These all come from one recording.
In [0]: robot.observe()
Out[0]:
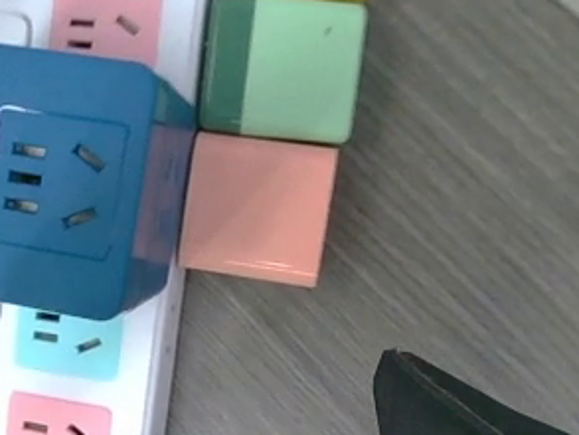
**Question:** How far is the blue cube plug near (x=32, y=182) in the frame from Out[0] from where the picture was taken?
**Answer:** 170 millimeters.

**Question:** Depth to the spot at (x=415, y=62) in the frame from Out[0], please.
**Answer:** 255 millimeters.

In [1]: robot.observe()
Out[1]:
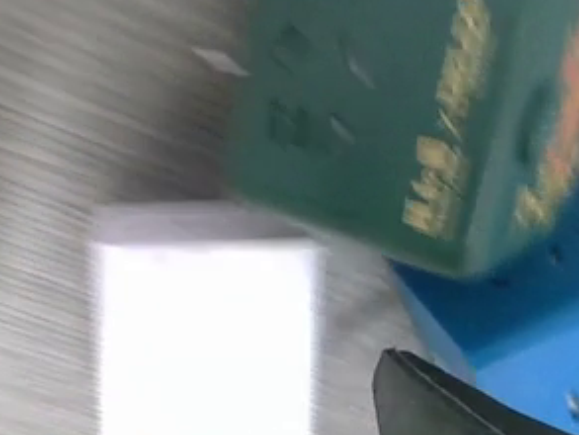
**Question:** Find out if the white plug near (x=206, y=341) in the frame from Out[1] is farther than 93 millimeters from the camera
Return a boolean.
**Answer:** True

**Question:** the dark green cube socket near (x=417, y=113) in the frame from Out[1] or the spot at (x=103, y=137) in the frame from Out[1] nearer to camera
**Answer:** The dark green cube socket near (x=417, y=113) in the frame from Out[1].

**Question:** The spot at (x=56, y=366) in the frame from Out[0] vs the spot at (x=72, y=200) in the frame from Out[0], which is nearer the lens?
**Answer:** The spot at (x=72, y=200) in the frame from Out[0].

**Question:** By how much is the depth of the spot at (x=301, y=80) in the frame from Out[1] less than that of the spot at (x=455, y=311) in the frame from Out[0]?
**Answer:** 98 millimeters.

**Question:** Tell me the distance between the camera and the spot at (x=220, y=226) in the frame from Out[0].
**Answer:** 229 millimeters.

